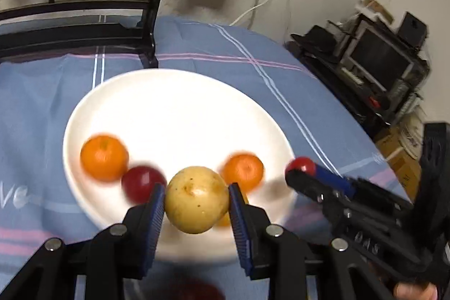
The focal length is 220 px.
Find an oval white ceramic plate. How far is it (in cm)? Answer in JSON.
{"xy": [174, 119], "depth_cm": 27.9}
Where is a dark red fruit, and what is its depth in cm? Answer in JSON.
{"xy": [138, 183], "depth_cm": 16.7}
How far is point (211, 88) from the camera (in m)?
0.316
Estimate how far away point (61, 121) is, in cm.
22.8
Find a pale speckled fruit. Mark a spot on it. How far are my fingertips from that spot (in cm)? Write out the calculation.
Where the fingertips would meet: at (194, 189), depth ~ 13.1 cm
Pale speckled fruit: at (196, 195), depth ~ 10.1 cm
Forward = object depth - fingertip depth = 10.1 - 13.1 = -3.0 cm
Right of the fingertips ~ 0.1 cm
Down from the fingertips ~ -0.5 cm
Straight-line distance = sqrt(forward**2 + right**2 + down**2) = sqrt((-3.0)**2 + 0.1**2 + (-0.5)**2) = 3.0 cm
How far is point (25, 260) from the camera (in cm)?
12.0
